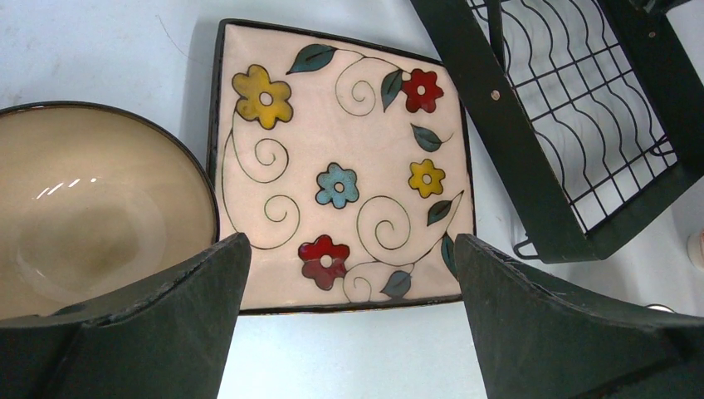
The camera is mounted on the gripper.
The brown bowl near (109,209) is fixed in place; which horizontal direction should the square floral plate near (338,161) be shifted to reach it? Left
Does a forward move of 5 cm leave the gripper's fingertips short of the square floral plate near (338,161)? Yes
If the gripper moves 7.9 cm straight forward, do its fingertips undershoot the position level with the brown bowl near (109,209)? No
